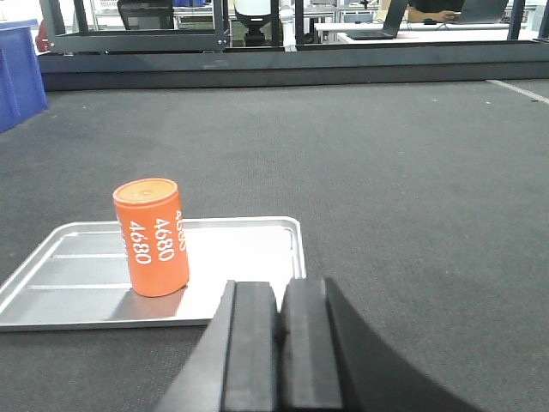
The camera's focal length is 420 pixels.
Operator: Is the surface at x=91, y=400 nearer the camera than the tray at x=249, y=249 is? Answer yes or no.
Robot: Yes
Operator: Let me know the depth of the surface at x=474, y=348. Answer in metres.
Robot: 0.277 m
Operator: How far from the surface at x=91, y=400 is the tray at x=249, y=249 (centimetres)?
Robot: 17.5 cm
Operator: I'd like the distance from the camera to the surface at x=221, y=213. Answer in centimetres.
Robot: 45.4 cm
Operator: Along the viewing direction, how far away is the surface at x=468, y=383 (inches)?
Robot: 10.0 in
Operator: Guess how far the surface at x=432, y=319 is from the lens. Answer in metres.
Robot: 0.302 m
